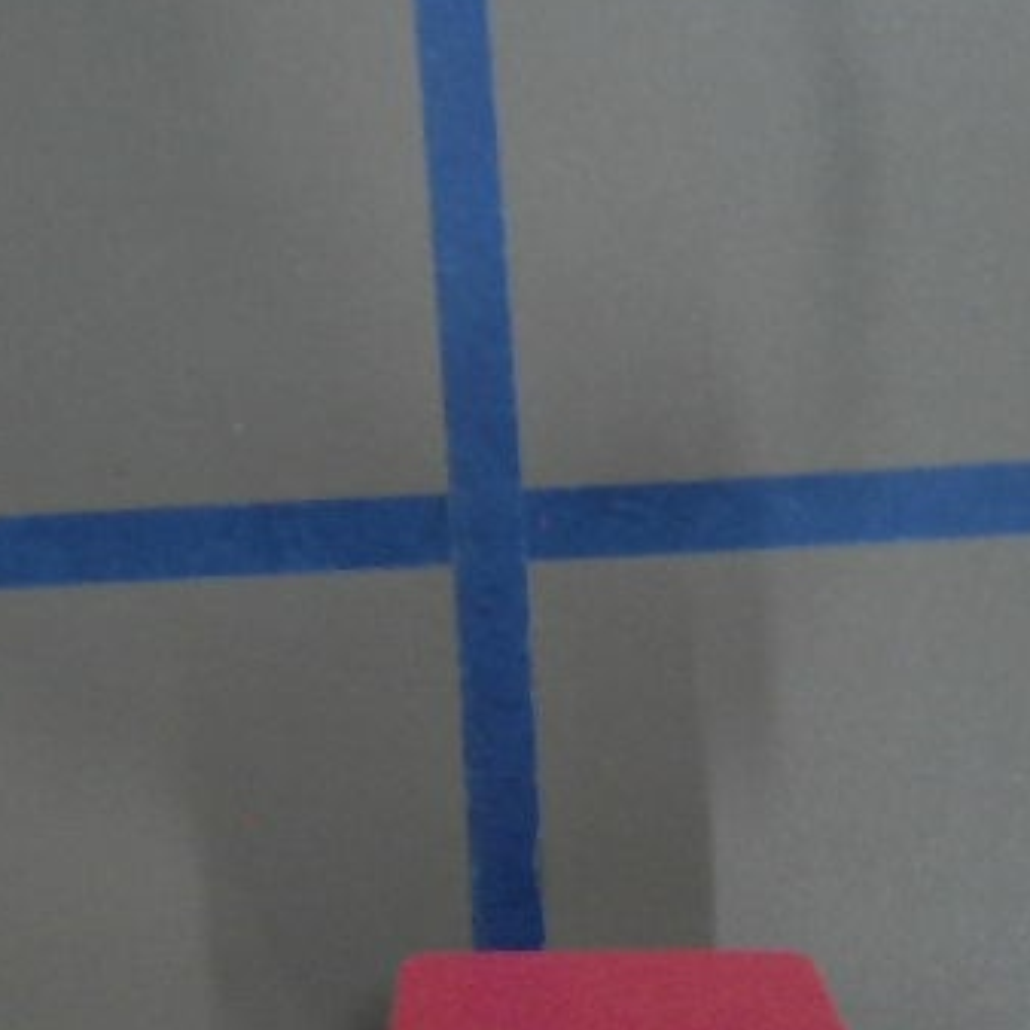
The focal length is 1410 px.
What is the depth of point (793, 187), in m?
0.195
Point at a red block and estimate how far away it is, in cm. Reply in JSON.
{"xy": [559, 1013], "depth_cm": 15.5}
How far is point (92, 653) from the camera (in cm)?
19.7
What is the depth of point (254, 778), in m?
0.197
